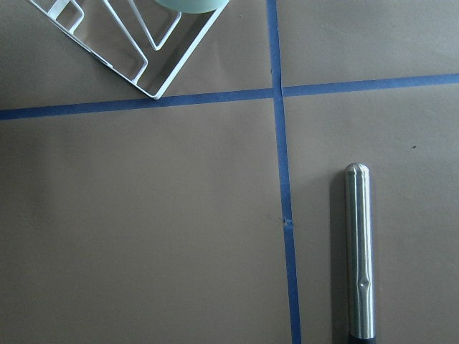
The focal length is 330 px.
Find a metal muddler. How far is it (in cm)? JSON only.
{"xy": [358, 251], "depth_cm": 32.9}
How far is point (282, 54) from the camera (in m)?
0.34
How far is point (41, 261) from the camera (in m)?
0.34
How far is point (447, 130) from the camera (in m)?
0.34
